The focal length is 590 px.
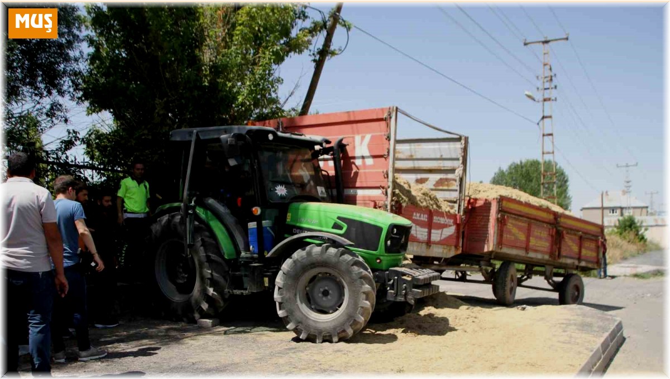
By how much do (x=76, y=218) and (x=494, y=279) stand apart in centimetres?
802

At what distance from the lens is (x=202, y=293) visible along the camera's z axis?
761 centimetres

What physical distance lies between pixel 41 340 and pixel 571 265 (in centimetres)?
1126

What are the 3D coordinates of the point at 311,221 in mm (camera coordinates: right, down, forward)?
(-296, 404, 7328)

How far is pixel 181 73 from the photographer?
1103 centimetres

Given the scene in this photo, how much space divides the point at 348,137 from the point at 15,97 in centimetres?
526

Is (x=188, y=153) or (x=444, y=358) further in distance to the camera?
(x=188, y=153)

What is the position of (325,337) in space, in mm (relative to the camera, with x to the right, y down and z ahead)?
(-112, 1695, 6703)

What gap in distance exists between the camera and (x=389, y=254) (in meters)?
7.09

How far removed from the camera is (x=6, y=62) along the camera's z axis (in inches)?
350

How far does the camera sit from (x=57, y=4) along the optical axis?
32.7ft

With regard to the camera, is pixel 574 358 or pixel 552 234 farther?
pixel 552 234

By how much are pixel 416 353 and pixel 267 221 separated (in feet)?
8.16

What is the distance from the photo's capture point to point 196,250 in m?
7.69

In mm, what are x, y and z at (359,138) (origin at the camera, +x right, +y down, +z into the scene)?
(369, -754, 8719)

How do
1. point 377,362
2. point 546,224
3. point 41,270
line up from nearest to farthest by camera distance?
point 41,270 → point 377,362 → point 546,224

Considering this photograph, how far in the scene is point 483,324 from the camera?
318 inches

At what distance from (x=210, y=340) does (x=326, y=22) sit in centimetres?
968

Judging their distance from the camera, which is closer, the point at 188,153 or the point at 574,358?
the point at 574,358

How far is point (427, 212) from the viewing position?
9.16 metres

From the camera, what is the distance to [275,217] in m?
7.52

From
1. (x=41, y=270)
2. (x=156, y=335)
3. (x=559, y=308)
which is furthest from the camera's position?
(x=559, y=308)

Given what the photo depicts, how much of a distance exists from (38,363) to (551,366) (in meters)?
4.60
